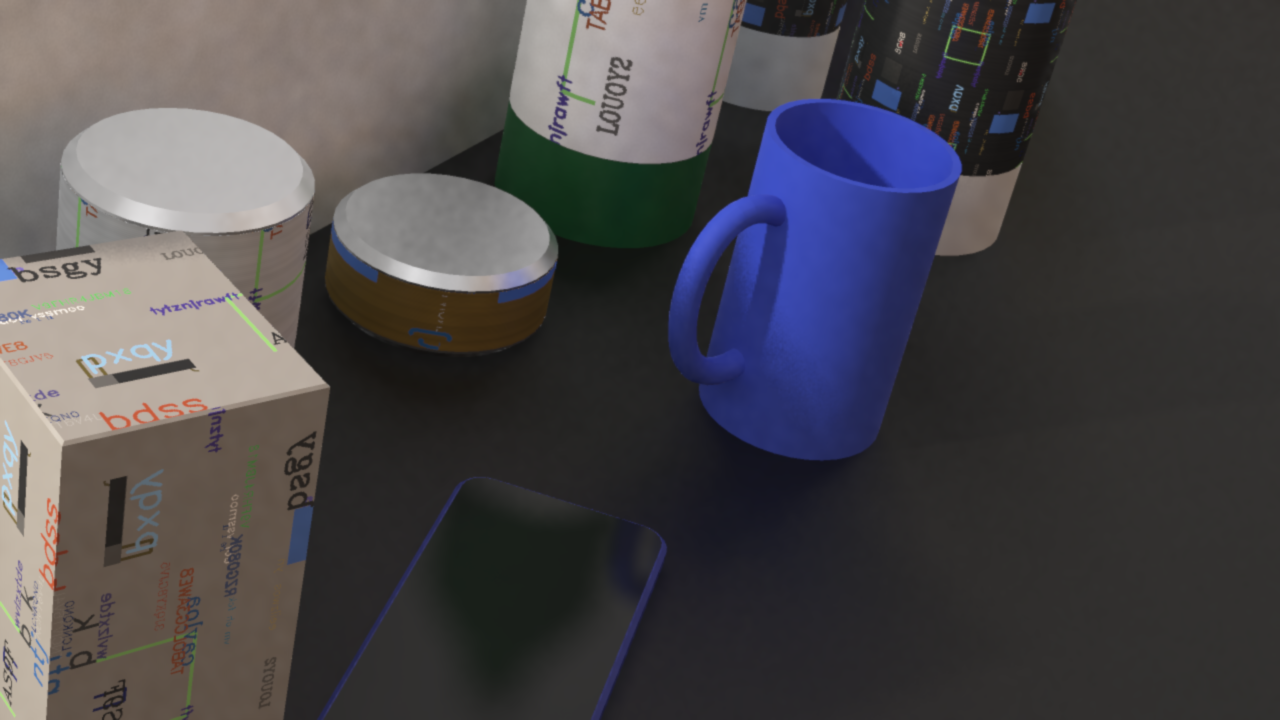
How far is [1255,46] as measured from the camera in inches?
47.64

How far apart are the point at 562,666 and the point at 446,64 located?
329 millimetres

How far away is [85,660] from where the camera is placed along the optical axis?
48.1cm

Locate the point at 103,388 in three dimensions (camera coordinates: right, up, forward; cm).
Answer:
(-12.4, -0.7, 46.2)

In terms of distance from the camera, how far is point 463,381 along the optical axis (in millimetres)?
724

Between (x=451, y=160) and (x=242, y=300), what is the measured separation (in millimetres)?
372

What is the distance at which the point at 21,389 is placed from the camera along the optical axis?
1.495 ft

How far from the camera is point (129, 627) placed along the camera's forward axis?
48.4cm

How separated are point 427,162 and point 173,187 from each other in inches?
11.15

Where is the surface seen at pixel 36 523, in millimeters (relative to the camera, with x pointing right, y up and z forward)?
(-140, -38, 463)

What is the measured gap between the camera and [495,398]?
28.30 inches

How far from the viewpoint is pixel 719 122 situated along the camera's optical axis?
3.149 ft

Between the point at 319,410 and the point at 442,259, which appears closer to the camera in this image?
the point at 319,410

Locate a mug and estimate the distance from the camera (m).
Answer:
(817, 277), 0.687 m

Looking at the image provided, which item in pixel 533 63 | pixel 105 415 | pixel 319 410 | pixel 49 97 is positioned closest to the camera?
pixel 105 415

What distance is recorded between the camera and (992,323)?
0.843 meters

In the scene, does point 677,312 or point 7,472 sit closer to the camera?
point 7,472

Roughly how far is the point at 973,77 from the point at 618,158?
15.7cm
